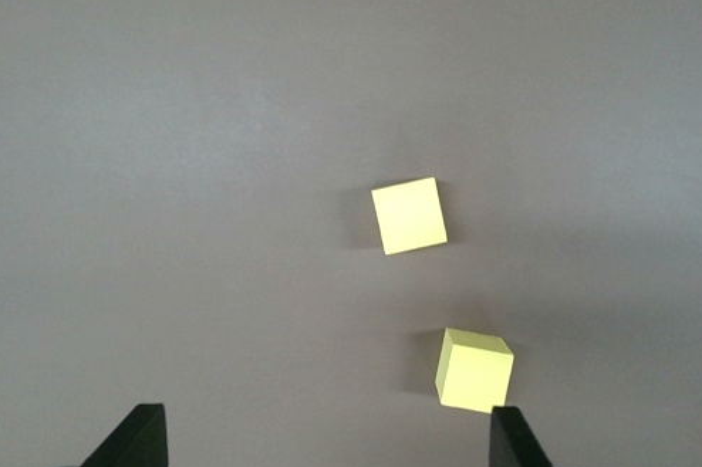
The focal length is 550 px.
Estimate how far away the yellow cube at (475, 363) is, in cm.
55.7
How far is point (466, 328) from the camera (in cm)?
59.2
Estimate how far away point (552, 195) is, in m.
0.579
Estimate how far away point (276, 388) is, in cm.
60.1
